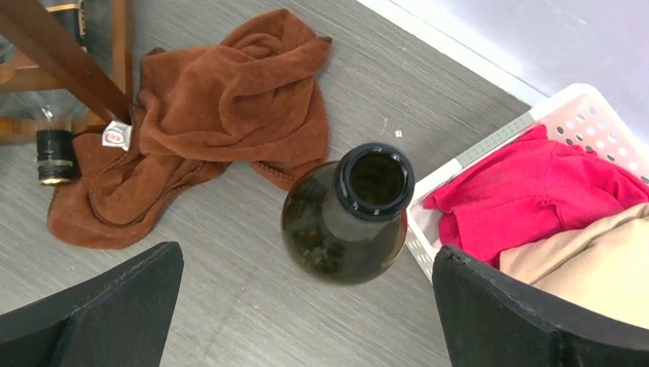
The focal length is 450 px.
Prompt: Any idea how far point (605,225) is from point (163,3)? In inches, please.
Response: 18.6 in

Prompt: For point (518,111) and point (605,225), which is farther from the camera?
Response: point (518,111)

Prompt: Report the depth value at point (163,3). In inches, please.
Response: 18.9 in

Prompt: point (112,322) vs point (203,187), which is further away
Response: point (203,187)

Prompt: How far into the scene is point (200,335), counting from the camera? In inches, please.
Response: 16.2 in

